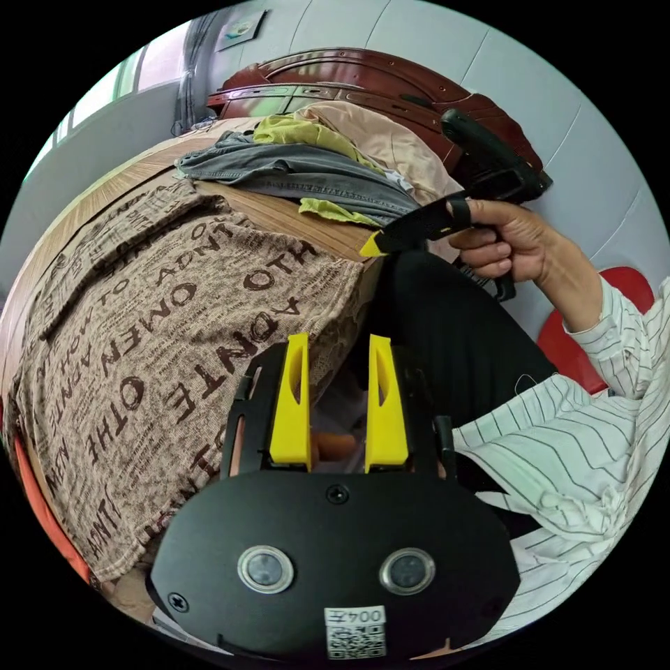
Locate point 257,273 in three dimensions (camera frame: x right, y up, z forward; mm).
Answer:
(-104, 87, 229)

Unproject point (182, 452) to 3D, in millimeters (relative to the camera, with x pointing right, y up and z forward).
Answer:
(-140, -99, 125)

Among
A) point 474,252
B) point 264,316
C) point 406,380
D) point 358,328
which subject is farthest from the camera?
point 358,328

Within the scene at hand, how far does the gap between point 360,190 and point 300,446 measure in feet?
1.36

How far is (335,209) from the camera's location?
12.53 inches

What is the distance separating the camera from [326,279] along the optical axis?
24.4cm

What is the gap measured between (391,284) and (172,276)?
1.059 feet

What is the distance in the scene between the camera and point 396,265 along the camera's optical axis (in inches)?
12.19

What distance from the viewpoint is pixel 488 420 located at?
0.18 meters

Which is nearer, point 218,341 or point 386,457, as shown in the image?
point 386,457

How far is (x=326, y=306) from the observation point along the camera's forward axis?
0.746 ft

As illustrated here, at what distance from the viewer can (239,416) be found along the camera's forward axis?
2.86 inches

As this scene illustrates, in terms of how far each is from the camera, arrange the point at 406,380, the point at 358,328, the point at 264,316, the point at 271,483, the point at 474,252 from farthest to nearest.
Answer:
the point at 358,328, the point at 264,316, the point at 474,252, the point at 406,380, the point at 271,483

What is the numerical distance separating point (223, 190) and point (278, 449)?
0.51 metres

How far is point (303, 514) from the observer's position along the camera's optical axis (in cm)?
4.1

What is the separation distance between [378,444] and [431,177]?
565 millimetres

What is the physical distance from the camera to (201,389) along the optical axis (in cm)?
15.4

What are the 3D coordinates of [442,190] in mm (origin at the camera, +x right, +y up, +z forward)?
(266, 387, 376)

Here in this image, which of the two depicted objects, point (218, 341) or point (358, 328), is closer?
point (218, 341)

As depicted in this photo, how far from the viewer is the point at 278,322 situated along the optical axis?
0.20m

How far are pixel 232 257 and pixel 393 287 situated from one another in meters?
0.24

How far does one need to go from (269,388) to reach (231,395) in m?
0.10
